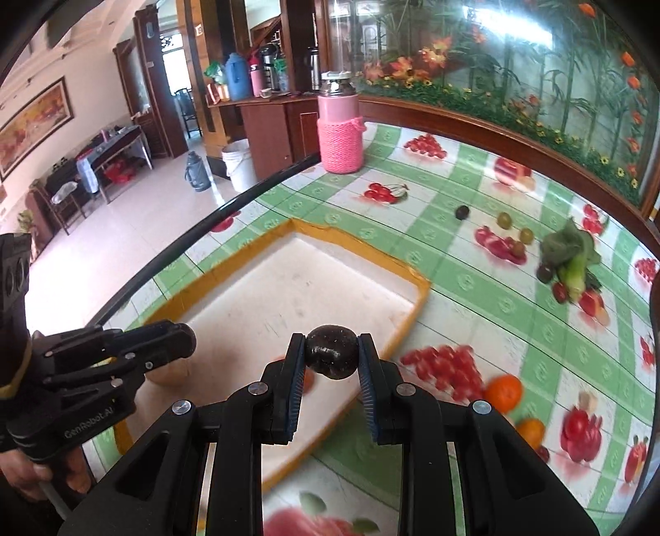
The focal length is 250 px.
### What's the straight distance from the tablecloth near (450, 289) over to pixel (390, 275)?
Options: 2 cm | 4 cm | 16 cm | 7 cm
7 cm

### Give me the direct distance from pixel (222, 346) to pixel (146, 99).
Options: 214 cm | 413 cm
413 cm

### Find the depth of pixel (222, 346).
Options: 41 cm | 22 cm
22 cm

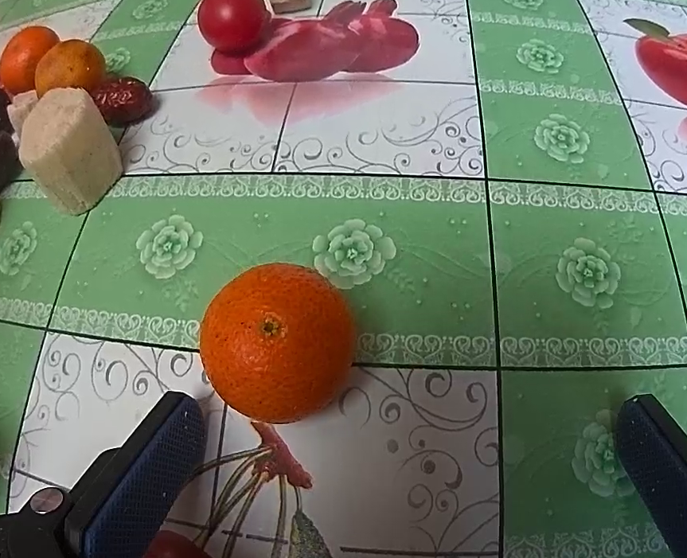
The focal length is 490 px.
### What's the straight distance from pixel (566, 523) over to the desk near (570, 282)?
Options: 4 cm | 6 cm | 18 cm | 11 cm
6 cm

### Give me the direct distance from pixel (142, 207) to pixel (483, 137).
Options: 20 cm | 4 cm | 7 cm | 11 cm
11 cm

### Find the depth of the desk near (570, 282).
Options: 22 cm | 12 cm
12 cm

